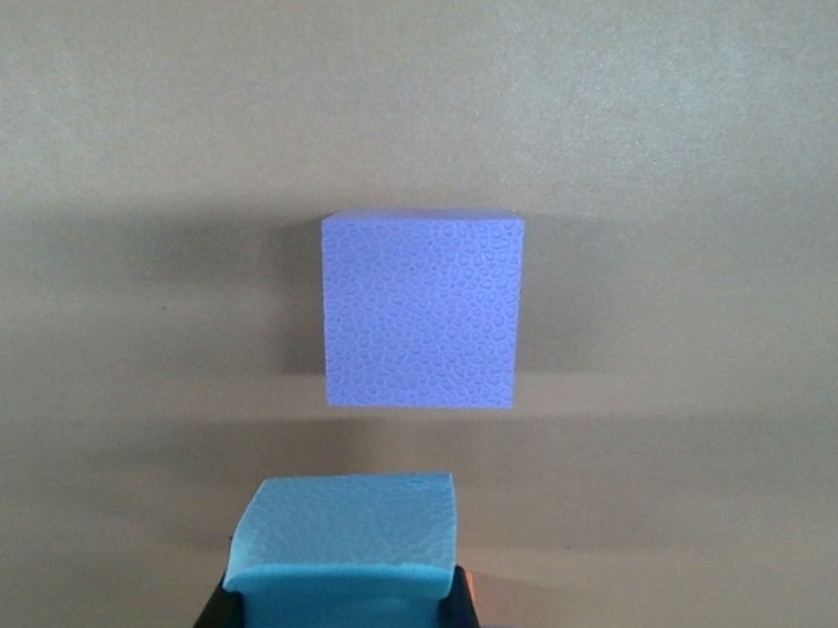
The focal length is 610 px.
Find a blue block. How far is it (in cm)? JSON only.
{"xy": [339, 606], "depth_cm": 14.1}
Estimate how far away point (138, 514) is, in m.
0.287
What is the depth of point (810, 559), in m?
0.270
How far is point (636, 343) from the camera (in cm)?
24.4
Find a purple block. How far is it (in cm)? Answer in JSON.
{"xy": [422, 310], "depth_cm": 18.4}
